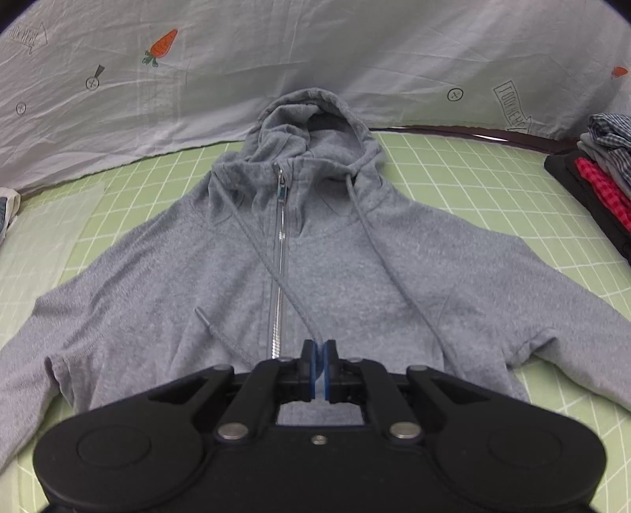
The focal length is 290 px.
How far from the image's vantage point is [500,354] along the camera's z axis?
0.547 ft

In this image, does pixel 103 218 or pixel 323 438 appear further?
pixel 103 218

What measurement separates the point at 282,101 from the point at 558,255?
0.42 m

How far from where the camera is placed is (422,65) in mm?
328

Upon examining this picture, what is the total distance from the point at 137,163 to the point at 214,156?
0.486ft

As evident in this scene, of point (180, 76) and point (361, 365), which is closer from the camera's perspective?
point (361, 365)

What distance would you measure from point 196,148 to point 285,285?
307 mm

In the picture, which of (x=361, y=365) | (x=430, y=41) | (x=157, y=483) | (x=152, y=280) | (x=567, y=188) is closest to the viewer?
(x=157, y=483)

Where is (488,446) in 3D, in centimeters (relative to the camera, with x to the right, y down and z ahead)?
(3.4, 3.5, 4.5)

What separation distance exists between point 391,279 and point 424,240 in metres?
0.06

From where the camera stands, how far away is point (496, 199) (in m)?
0.32

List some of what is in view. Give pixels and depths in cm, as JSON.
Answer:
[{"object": "white sheet", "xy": [315, 51], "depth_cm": 32.1}, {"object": "mat", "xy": [492, 190], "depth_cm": 33.2}, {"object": "flat hoodie", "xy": [335, 268], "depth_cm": 23.7}]

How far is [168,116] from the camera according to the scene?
0.37 metres

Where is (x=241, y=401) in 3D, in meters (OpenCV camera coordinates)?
(-0.020, 0.033, 0.068)

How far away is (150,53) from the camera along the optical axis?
0.937ft

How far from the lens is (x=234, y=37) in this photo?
0.958ft

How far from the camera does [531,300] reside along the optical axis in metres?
0.22

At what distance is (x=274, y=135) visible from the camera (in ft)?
0.98
